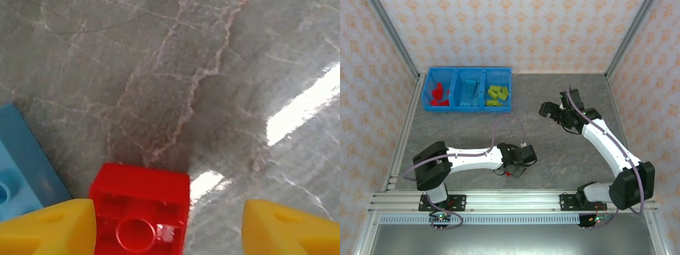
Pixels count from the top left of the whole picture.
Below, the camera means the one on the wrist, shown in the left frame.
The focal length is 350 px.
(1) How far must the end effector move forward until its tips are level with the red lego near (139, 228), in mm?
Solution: 14mm.
